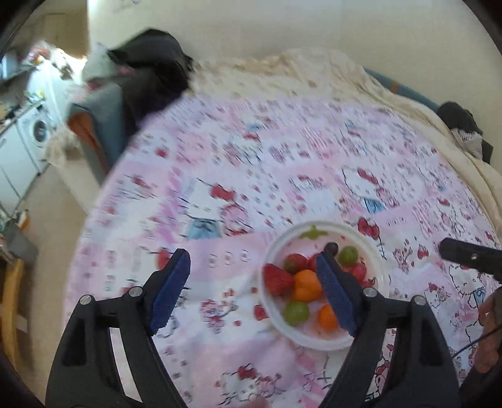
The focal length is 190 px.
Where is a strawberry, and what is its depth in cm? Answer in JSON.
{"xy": [278, 279], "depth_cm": 22.0}
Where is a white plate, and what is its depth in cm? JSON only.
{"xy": [306, 335], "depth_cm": 18.7}
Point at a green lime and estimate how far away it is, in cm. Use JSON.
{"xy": [297, 312], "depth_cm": 19.6}
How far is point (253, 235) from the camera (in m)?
0.277
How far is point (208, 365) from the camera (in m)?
0.151
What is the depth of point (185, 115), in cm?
47.8
